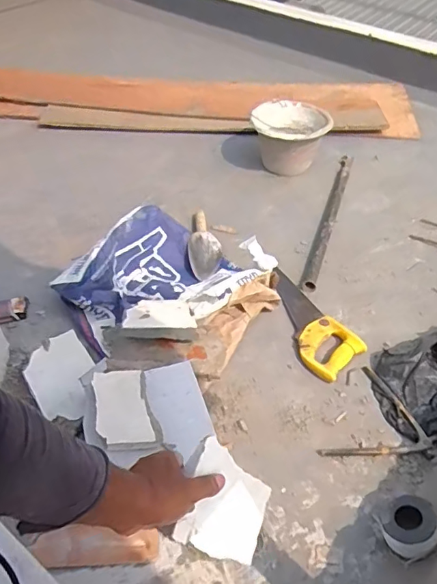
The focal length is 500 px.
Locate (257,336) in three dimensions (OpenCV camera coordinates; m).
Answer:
(0.088, 0.100, 1.122)

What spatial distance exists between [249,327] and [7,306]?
55.4 centimetres

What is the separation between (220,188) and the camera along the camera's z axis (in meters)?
1.534

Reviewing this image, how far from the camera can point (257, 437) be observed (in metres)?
0.952

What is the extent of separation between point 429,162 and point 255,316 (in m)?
0.943

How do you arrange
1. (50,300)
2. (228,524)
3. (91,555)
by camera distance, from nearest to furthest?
1. (228,524)
2. (91,555)
3. (50,300)

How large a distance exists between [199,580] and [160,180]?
1.175 m

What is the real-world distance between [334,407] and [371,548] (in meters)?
0.265

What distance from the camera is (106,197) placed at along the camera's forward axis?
1559mm

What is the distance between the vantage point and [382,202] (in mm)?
1494

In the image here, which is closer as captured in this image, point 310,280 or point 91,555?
point 91,555

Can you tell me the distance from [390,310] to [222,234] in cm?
49.0

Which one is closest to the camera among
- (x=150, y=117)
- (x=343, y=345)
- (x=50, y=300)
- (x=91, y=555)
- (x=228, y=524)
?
(x=228, y=524)

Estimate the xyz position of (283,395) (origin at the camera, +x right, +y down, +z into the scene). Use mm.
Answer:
(131, 210, 1012)

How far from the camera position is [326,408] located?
988 mm

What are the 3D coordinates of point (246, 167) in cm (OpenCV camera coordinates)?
(9.0, -40.6, 162.5)

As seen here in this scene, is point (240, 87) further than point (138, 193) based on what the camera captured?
Yes

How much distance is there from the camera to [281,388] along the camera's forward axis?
40.47 inches

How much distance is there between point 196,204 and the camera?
150.4cm

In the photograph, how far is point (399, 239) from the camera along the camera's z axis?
4.515 ft

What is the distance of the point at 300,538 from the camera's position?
80.9 centimetres

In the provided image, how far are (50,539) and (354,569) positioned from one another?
48.8cm

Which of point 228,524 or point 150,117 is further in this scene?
point 150,117
